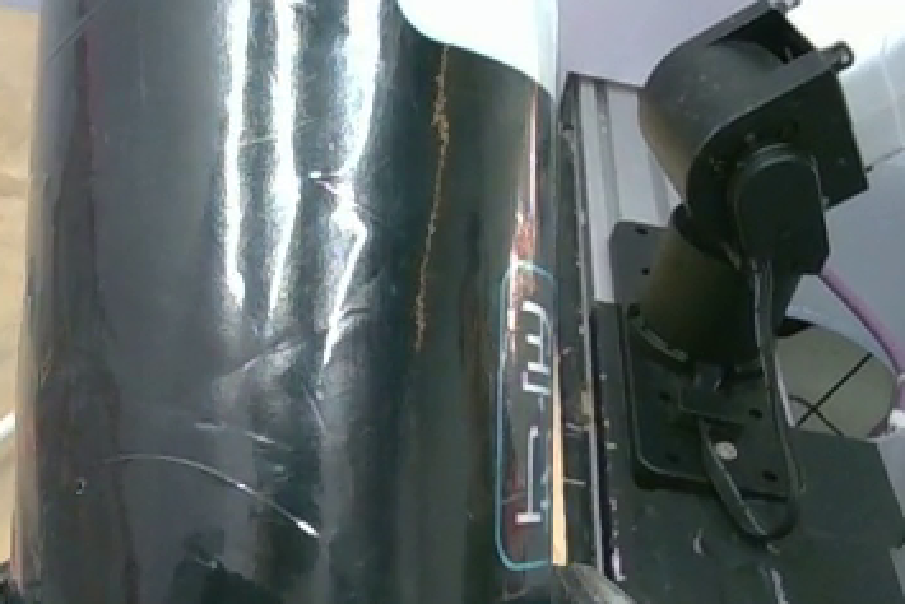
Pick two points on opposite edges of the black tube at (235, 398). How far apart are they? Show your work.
True size ~ 5.6 cm
Opposite edges: (21, 388), (548, 414)
Size in pixels = sqrt((548 - 21)**2 + (414 - 388)**2) = 528 px
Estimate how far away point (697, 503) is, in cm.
43.8
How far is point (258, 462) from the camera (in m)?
0.104
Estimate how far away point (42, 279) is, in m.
0.115
